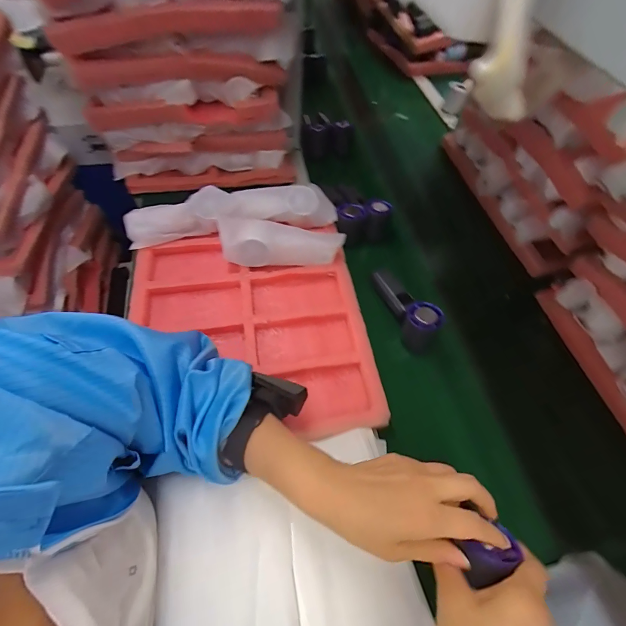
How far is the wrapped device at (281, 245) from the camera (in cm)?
53.4
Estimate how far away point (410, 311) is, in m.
0.50
